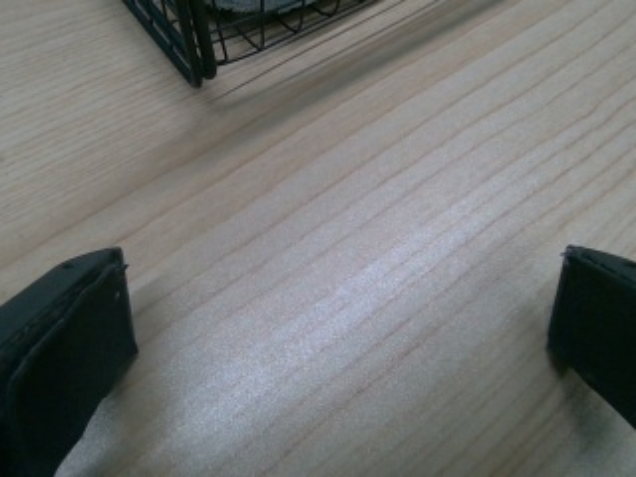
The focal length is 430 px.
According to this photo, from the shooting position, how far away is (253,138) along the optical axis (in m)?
0.119

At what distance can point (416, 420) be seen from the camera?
0.089m

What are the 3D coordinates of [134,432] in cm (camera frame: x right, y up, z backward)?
(-3.7, -3.9, -8.5)

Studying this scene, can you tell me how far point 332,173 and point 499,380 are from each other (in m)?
0.062

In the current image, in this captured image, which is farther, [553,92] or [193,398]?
[553,92]

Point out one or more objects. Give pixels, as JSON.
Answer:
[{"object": "wire basket", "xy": [191, 38]}]

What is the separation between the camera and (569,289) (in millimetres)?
82

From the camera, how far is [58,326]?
0.060 metres

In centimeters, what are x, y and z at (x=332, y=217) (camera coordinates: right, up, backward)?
(0.4, 0.5, -10.9)

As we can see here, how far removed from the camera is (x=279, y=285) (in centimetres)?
10.0

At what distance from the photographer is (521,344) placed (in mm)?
97

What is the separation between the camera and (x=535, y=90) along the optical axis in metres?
0.132

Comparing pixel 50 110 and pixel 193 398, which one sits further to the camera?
pixel 50 110

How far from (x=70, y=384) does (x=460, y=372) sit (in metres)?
0.075

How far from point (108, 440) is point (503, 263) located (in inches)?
3.77

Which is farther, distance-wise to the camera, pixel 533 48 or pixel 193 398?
pixel 533 48

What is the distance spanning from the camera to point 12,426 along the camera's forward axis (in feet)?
0.169
